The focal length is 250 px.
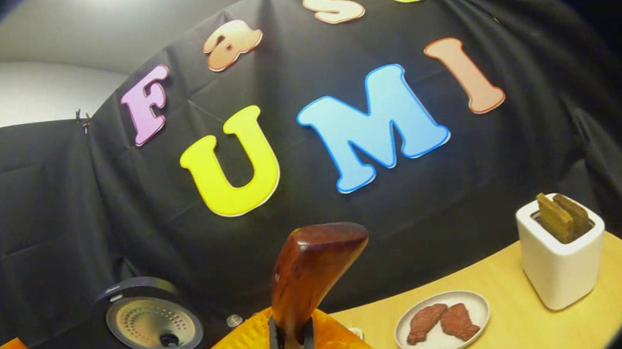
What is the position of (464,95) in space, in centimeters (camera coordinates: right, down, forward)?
(46.4, -28.6, 61.0)

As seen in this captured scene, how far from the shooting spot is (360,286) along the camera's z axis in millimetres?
680

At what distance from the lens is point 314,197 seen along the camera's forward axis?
0.718m

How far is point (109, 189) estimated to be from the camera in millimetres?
878

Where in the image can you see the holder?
[560, 255]

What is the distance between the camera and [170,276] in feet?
2.646

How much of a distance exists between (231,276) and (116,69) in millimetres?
2768

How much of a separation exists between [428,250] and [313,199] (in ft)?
1.256

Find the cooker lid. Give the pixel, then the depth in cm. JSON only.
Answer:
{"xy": [155, 324], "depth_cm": 32.8}

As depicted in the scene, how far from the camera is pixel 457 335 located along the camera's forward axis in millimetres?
312

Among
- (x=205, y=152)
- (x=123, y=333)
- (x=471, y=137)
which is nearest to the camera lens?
(x=123, y=333)

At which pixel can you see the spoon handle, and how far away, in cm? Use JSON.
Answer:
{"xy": [314, 266], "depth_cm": 8.2}

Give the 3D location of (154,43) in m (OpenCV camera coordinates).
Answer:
(-1.532, -1.611, 1.819)

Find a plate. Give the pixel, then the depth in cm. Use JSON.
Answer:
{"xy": [442, 340], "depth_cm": 32.8}

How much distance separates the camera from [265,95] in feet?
2.474

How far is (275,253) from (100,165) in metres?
1.001

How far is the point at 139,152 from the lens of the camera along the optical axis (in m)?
0.833

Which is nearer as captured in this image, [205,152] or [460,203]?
[460,203]

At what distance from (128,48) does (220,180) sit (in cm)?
233.7

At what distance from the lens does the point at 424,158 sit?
64.5 cm

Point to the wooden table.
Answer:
(514, 320)

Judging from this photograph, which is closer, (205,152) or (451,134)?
(451,134)
